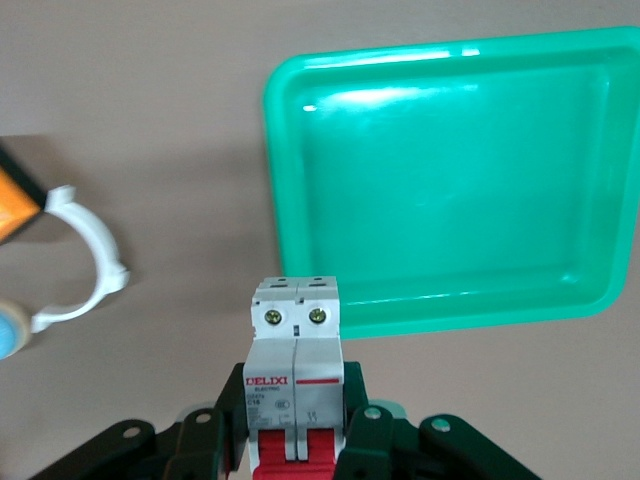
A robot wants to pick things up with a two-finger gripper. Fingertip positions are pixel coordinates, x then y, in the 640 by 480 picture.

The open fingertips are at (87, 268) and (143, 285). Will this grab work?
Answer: Yes

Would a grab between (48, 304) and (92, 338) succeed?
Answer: No

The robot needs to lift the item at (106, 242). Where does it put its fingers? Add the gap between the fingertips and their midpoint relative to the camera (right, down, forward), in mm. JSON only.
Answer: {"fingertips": [[95, 270], [136, 282]], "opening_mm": 42, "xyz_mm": [-208, 35, 387]}

